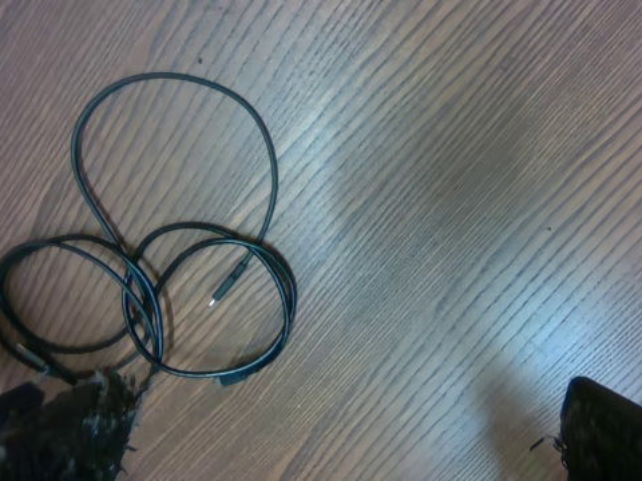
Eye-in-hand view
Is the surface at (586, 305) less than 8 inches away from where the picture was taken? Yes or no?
no
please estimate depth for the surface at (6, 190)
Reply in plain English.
The surface at (6, 190) is at a depth of 354 millimeters.
